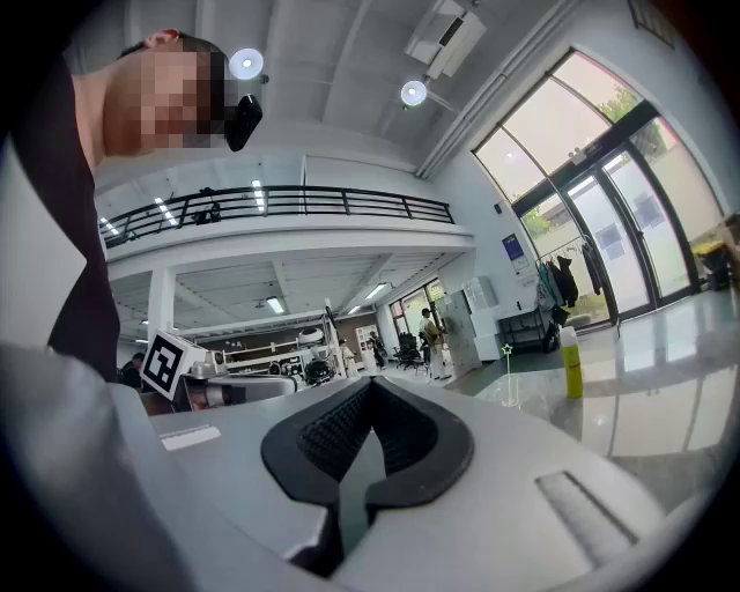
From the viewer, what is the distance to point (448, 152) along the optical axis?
334.6cm

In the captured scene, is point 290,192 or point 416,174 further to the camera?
point 416,174

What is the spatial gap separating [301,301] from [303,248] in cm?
295.8

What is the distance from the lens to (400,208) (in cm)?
320.6

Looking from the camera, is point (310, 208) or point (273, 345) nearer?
point (310, 208)

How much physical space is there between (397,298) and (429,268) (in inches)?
65.24

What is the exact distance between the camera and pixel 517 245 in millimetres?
2659

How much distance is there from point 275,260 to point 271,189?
1357mm

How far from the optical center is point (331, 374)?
1999 mm

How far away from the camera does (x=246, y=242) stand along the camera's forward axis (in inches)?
73.18

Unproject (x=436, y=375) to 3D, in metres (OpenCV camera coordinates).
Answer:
(1.478, 1.959, 3.695)

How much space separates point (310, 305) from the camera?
17.070ft

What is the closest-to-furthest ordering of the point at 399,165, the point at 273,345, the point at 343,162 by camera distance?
1. the point at 343,162
2. the point at 399,165
3. the point at 273,345

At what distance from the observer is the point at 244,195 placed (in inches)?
92.63

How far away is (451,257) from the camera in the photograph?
13.442ft

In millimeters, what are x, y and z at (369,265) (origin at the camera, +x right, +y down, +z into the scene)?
(-79, -570, 3782)

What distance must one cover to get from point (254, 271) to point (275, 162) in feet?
11.73
